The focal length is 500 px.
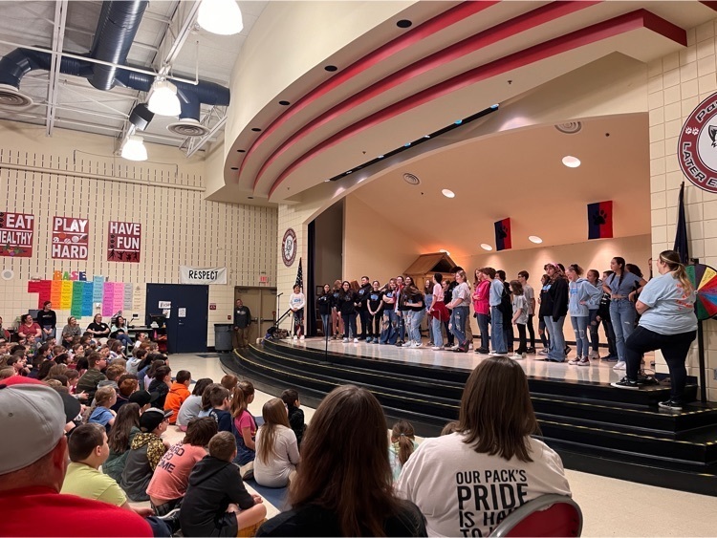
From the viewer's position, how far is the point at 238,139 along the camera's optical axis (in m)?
9.77

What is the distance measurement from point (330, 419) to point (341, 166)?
9314 mm

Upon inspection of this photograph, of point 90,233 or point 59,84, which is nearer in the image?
point 59,84

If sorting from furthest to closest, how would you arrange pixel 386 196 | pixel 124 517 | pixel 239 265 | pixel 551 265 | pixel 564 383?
pixel 239 265 → pixel 386 196 → pixel 551 265 → pixel 564 383 → pixel 124 517

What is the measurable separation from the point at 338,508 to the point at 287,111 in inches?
317

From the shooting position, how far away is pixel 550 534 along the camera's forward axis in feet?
4.53

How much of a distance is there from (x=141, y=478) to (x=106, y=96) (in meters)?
10.5

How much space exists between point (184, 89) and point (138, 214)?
19.2 feet

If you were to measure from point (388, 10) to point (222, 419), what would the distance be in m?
4.61

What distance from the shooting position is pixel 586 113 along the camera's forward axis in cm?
634

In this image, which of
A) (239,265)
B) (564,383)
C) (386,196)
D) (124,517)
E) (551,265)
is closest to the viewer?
(124,517)

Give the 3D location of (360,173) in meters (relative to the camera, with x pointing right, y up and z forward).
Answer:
(0.06, 2.20, 11.46)

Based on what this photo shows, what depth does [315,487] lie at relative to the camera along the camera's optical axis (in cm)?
117

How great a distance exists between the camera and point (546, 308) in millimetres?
7457

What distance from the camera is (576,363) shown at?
707cm

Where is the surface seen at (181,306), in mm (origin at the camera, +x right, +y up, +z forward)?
(-5335, -1122, 14977)

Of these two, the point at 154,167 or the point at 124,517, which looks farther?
the point at 154,167

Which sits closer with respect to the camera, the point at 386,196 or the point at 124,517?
the point at 124,517

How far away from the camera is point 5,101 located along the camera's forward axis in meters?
8.80

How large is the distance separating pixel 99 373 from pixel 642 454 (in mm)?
5564

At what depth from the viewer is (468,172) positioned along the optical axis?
1039 centimetres

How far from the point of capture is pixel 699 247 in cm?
507

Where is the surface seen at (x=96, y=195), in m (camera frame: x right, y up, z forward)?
(-7.37, 2.07, 13.98)
